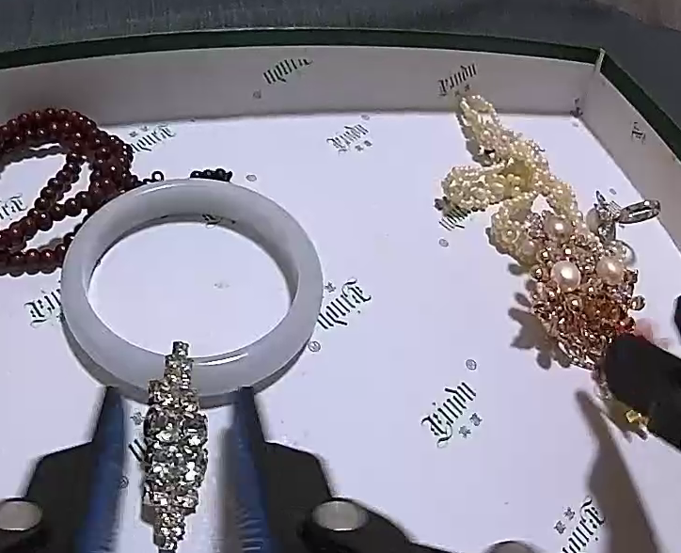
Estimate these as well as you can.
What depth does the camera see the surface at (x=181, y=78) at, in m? Roughly 0.187 m
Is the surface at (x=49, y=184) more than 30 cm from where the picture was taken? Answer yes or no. No
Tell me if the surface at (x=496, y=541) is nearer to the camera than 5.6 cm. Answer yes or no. No
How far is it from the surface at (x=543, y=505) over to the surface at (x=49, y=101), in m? Roughly 0.196 m
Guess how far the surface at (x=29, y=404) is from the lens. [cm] Roughly 12.1 cm
